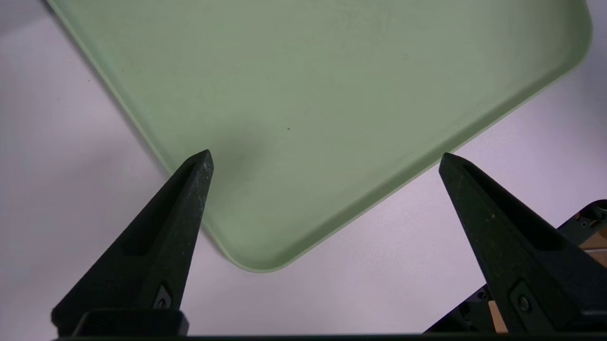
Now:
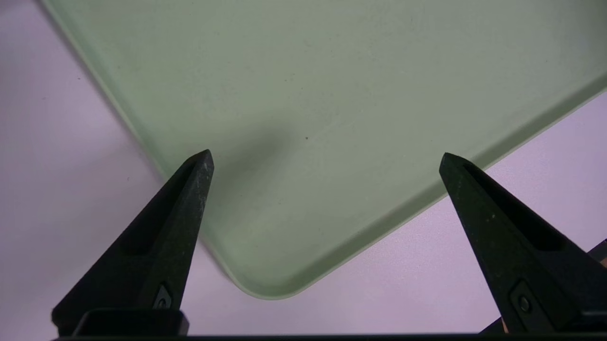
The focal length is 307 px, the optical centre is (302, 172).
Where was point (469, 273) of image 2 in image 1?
[440, 248]
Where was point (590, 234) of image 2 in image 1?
[548, 211]
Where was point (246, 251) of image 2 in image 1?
[238, 230]
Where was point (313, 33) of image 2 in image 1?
[290, 38]
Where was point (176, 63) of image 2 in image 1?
[171, 67]
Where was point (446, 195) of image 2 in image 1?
[414, 177]
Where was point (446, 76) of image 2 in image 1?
[409, 72]
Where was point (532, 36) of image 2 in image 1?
[485, 36]
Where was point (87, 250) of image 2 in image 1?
[97, 232]
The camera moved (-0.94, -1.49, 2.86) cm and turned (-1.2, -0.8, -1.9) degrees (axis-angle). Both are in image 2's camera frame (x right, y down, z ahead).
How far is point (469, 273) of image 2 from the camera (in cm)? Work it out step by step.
In image 1: (440, 248)
Lens distortion: small
Without the rotation = (440, 248) rotated by (1.2, 0.8, 1.9) degrees = (442, 246)
Shift in x = 442 - 469 = -27 px
Pixels from centre = 442 - 302 = 140 px
Depth = (focal length * move right - pixels from centre * move ahead) / shift = (307 * (-0.94) - 140 * 2.86) / (-27) = (-288.58 - 400.4) / (-27) = -688.98 / (-27) = 25.5 cm
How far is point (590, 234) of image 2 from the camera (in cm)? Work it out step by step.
In image 1: (548, 211)
Lens distortion: small
Without the rotation = (548, 211) rotated by (1.2, 0.8, 1.9) degrees = (553, 213)
Shift in x = 553 - 590 = -37 px
Pixels from centre = 553 - 302 = 251 px
Depth = (focal length * move right - pixels from centre * move ahead) / shift = (307 * (-0.94) - 251 * 2.86) / (-37) = (-288.58 - 717.86) / (-37) = -1006.44 / (-37) = 27.2 cm
